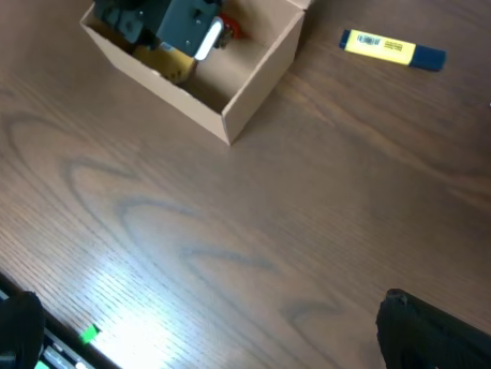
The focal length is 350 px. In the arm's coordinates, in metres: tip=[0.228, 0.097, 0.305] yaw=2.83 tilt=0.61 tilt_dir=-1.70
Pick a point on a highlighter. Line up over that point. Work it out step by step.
Highlighter: pixel (370, 44)
Where the gripper would land: (241, 268)
Offset right in the picture ≈ 0.156 m
Offset up in the picture ≈ 0.262 m
Picture right, in the arm's axes = (cos(yaw), sin(yaw)) = (cos(2.83), sin(2.83)) = (-0.952, 0.307)
Picture up, in the arm's axes = (-sin(yaw), cos(yaw)) = (-0.307, -0.952)
Move = offset right * picture right + offset up * picture up = 0.156 * (-0.952, 0.307) + 0.262 * (-0.307, -0.952) = (-0.229, -0.202) m
New position = tip + move = (0.228, 0.097) + (-0.229, -0.202) = (-0.001, -0.105) m
Length of the move = sqrt((-0.229)^2 + (-0.202)^2) = 0.305 m
Lined up before moving (within 0.02 m)? 0.305 >= 0.02, so no
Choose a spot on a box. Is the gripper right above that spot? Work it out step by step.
Box: pixel (220, 97)
Where the gripper would land: (241, 268)
Offset right in the picture ≈ -0.024 m
Offset up in the picture ≈ 0.211 m
Picture right, in the arm's axes = (cos(yaw), sin(yaw)) = (cos(2.83), sin(2.83)) = (-0.952, 0.307)
Picture up, in the arm's axes = (-sin(yaw), cos(yaw)) = (-0.307, -0.952)
Move = offset right * picture right + offset up * picture up = -0.024 * (-0.952, 0.307) + 0.211 * (-0.307, -0.952) = (-0.042, -0.208) m
New position = tip + move = (0.228, 0.097) + (-0.042, -0.208) = (0.186, -0.111) m
Length of the move = sqrt((-0.042)^2 + (-0.208)^2) = 0.212 m
Lined up (within 0.02 m)? 0.212 >= 0.02, so no
